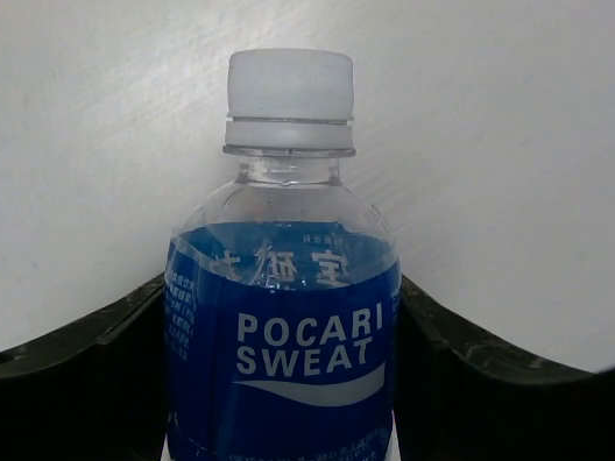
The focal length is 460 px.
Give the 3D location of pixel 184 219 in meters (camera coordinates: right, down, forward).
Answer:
(-0.052, -0.005, 0.192)

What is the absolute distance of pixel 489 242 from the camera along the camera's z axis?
217 millimetres

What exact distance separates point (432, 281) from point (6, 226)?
18.5 centimetres

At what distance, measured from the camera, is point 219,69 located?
0.610 ft

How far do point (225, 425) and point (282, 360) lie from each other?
0.020 metres

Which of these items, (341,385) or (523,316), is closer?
(341,385)

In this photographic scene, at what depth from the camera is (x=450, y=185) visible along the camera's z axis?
21.0cm

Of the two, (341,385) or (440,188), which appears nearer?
(341,385)

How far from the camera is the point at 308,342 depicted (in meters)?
0.095

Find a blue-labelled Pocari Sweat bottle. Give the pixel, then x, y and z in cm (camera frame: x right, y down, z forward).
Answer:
[288, 364], at (-0.4, 2.8, 9.5)

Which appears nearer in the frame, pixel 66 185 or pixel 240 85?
pixel 240 85

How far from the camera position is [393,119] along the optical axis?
7.91 inches

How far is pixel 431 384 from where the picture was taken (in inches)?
3.58

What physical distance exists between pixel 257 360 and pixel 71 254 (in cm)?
12.8

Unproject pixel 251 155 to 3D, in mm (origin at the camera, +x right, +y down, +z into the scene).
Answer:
(-14, -19, 117)

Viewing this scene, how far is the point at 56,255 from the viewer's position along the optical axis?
0.609ft

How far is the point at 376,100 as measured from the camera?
198mm

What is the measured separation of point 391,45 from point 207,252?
0.456 feet
